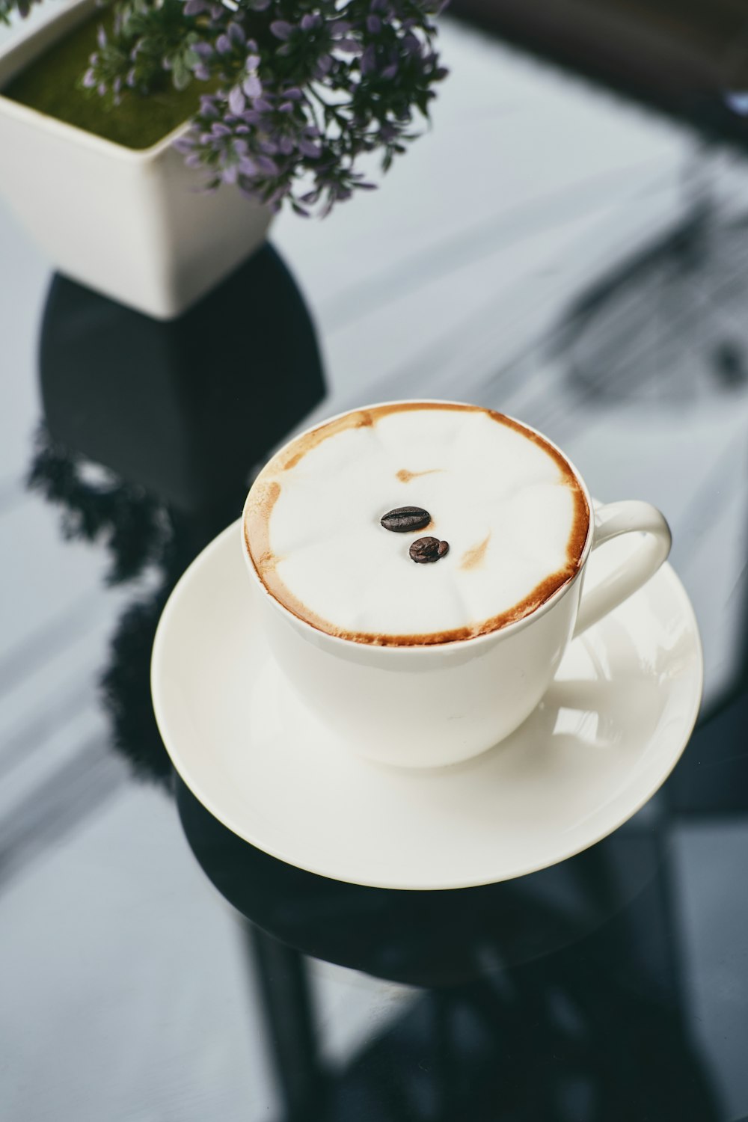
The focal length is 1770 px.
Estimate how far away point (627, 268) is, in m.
0.68
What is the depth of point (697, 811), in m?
0.52
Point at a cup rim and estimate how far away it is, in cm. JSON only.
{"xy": [449, 643], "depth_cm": 45.4}
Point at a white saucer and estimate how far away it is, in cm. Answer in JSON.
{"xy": [434, 807], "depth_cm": 50.4}
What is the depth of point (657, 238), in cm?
69.2
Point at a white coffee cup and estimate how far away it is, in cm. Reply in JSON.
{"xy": [456, 672], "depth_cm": 46.2}
